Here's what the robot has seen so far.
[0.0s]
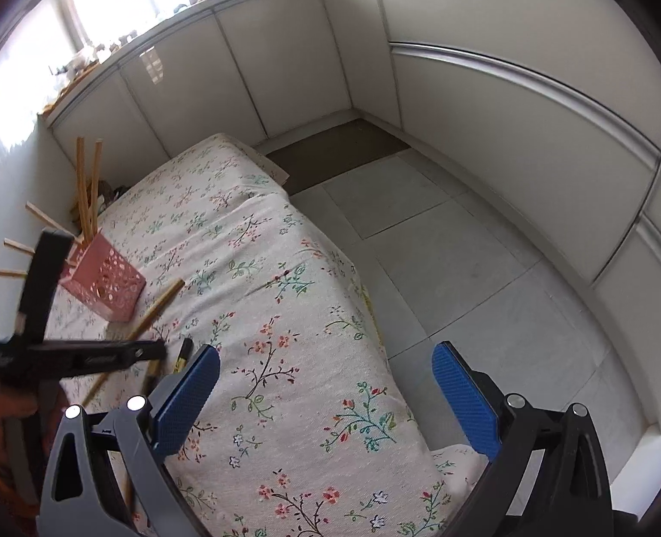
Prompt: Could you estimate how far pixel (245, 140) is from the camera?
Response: It's about 96.8cm away.

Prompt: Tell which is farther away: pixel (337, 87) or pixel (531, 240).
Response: pixel (337, 87)

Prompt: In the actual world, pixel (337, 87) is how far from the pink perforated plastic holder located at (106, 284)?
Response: Somewhere around 110.4cm.

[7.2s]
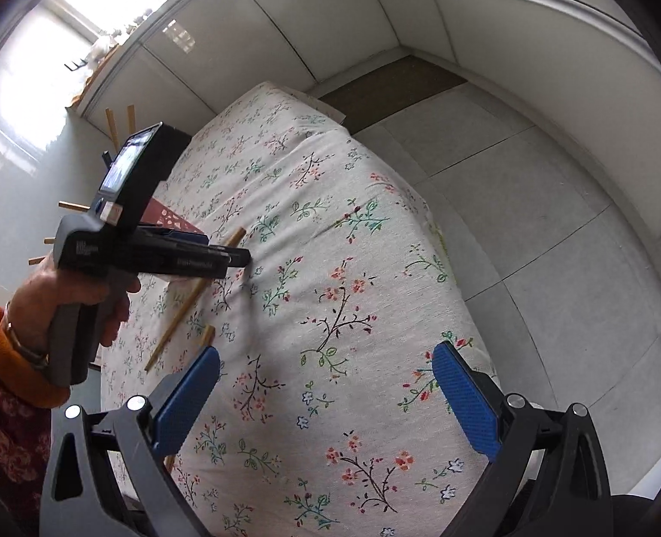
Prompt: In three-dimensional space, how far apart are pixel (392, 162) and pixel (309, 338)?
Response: ~58.9cm

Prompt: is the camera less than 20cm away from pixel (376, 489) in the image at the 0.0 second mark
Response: yes

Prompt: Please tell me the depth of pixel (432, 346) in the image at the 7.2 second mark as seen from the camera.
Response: Roughly 13.8cm from the viewpoint.

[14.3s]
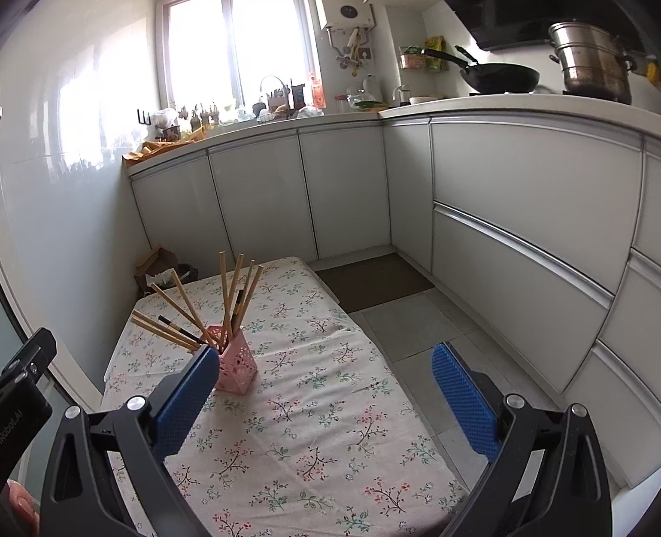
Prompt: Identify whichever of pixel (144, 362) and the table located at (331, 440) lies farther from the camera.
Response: pixel (144, 362)

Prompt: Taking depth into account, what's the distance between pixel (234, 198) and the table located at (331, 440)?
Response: I get 103.7cm.

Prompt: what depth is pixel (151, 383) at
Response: Approximately 41.8cm.

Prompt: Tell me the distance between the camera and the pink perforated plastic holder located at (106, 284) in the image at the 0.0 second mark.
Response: The depth is 22.7cm.

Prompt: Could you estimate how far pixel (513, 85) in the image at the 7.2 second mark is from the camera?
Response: Maybe 41.6cm.

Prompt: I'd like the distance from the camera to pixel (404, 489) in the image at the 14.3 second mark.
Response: Approximately 22.6cm.

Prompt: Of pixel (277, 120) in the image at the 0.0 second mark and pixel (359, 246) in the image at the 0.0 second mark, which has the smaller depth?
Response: The closer one is pixel (359, 246) in the image at the 0.0 second mark.

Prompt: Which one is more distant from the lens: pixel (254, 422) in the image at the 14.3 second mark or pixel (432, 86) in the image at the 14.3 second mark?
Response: The more distant is pixel (432, 86) in the image at the 14.3 second mark.

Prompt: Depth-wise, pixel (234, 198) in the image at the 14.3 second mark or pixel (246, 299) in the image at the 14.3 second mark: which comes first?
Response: Pixel (246, 299) in the image at the 14.3 second mark is the nearer one.

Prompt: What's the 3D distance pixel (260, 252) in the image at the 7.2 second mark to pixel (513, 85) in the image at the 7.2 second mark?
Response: I get 70.3cm.

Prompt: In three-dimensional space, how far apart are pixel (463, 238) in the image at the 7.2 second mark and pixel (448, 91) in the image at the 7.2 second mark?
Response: Looks like 56.3cm.

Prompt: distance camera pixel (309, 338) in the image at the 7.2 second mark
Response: Depth: 18.1cm.

